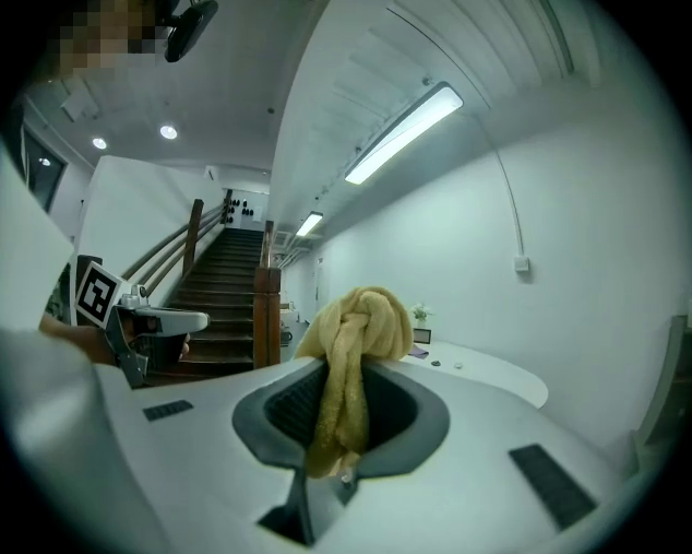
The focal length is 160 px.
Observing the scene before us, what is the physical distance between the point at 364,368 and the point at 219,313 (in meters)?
2.623

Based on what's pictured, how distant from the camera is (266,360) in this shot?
35.80 inches

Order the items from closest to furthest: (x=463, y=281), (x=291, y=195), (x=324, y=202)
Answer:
(x=463, y=281) → (x=291, y=195) → (x=324, y=202)

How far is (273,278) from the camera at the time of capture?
949mm

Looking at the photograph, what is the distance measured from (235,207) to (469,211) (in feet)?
18.296

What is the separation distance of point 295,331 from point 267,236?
2440 millimetres

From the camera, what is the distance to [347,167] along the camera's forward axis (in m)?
1.752

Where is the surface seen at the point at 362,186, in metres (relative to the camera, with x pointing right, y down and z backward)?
(0.243, -1.294, -2.152)

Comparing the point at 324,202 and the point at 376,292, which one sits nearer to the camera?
the point at 376,292

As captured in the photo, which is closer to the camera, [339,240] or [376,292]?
[376,292]

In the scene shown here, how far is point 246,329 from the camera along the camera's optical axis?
181.1cm

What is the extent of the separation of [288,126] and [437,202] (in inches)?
55.38

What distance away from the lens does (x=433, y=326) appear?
4.213ft

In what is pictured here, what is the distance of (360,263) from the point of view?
2.388 m

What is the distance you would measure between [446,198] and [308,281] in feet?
14.426

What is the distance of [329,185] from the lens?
6.991 feet

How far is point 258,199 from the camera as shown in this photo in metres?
4.362

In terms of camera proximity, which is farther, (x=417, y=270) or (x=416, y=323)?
(x=417, y=270)

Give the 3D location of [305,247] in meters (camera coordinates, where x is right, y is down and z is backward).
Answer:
(-1.217, -0.877, -4.735)

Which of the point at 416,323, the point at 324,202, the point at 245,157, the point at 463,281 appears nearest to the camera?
the point at 463,281

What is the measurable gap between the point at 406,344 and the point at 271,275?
38.60 inches

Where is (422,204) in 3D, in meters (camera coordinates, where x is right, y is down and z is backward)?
(0.735, -0.686, -1.404)

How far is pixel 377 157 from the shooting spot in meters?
1.138
